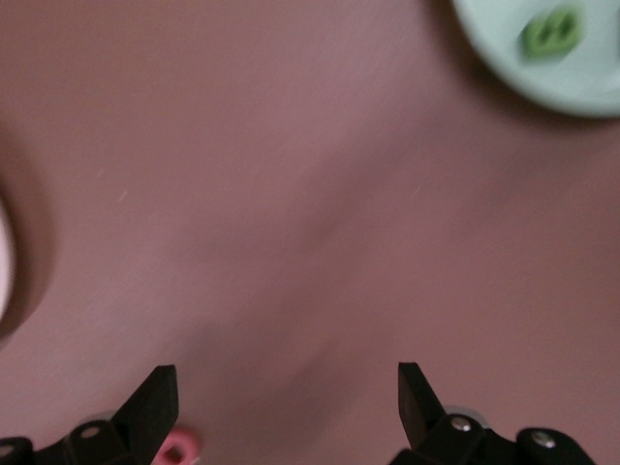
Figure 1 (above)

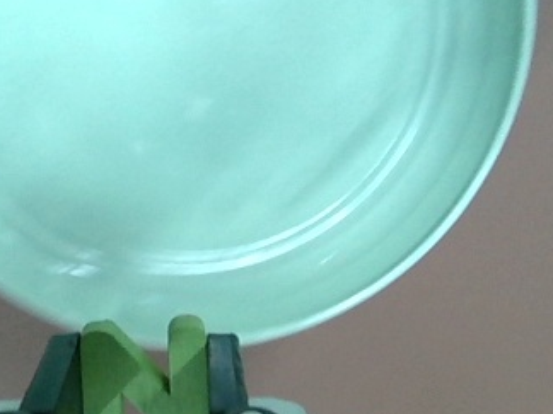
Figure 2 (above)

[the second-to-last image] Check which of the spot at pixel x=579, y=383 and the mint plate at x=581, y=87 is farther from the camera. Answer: spot at pixel x=579, y=383
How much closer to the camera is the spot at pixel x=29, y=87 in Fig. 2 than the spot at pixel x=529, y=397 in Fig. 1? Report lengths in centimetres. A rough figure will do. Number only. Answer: 8
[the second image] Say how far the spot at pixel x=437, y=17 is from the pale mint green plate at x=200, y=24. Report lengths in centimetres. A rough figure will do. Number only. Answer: 8
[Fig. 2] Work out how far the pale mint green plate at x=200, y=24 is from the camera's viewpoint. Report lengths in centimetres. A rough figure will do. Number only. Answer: 20
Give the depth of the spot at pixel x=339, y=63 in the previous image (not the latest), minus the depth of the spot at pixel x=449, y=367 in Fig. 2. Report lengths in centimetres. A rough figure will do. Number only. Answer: -4
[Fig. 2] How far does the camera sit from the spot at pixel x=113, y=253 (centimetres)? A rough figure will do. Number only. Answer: 22
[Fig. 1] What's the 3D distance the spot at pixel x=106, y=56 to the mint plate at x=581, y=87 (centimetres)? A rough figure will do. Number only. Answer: 29
